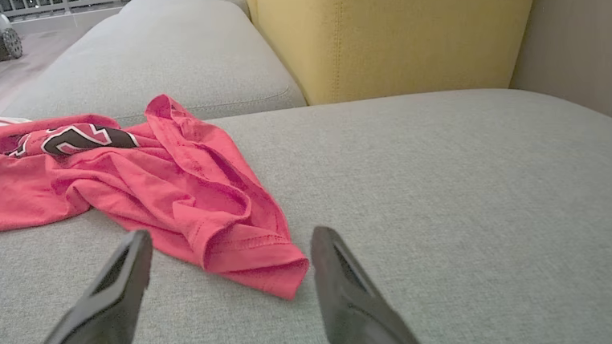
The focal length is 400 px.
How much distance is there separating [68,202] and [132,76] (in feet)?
1.445

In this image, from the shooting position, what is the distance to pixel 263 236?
0.745 feet

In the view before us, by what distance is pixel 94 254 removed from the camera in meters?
0.249

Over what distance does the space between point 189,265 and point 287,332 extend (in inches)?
2.97

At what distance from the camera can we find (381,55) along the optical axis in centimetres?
61.6

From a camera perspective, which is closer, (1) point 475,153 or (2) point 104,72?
(1) point 475,153

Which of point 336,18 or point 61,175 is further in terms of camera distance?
point 336,18

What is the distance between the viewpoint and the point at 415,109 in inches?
18.54

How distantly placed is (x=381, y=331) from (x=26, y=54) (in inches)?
127.54

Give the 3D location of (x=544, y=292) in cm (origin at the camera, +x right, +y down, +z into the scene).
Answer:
(12.7, 6.5, 24.2)

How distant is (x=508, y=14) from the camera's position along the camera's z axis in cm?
61.3

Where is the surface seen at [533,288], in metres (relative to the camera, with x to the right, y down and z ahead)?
(0.122, 0.064, 0.243)

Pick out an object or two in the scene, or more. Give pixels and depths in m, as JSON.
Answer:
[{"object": "garment", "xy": [160, 190], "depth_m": 0.263}]

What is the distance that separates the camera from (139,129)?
1.126 feet

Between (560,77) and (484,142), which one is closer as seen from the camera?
(484,142)

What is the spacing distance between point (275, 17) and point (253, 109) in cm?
40.6

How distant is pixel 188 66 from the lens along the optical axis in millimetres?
698

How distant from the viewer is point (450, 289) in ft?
0.786
